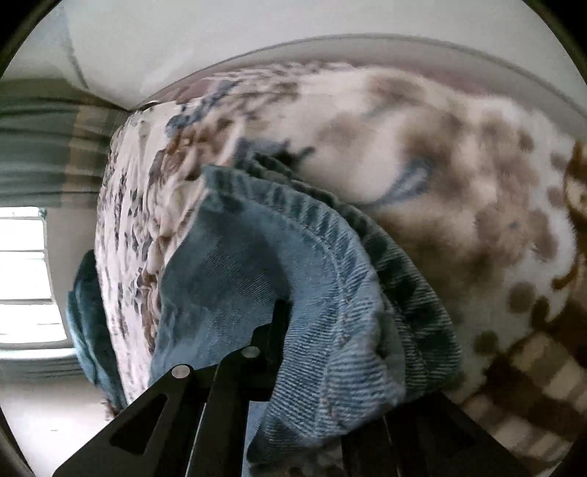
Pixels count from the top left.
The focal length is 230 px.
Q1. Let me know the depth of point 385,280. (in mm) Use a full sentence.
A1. Along the camera's viewing axis, point 385,280 is 76 millimetres out.

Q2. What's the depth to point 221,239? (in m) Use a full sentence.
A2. Along the camera's viewing axis, point 221,239 is 0.116 metres out.

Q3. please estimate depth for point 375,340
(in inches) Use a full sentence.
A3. From the viewpoint of this photo, point 375,340 is 2.1 inches away.

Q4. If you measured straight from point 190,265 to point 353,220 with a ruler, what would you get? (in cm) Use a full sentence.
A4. A straight line from point 190,265 to point 353,220 would be 9.5 centimetres long.

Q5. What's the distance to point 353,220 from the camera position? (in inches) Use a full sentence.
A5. The camera sees point 353,220 at a depth of 3.3 inches.

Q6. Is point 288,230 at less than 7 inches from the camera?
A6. yes

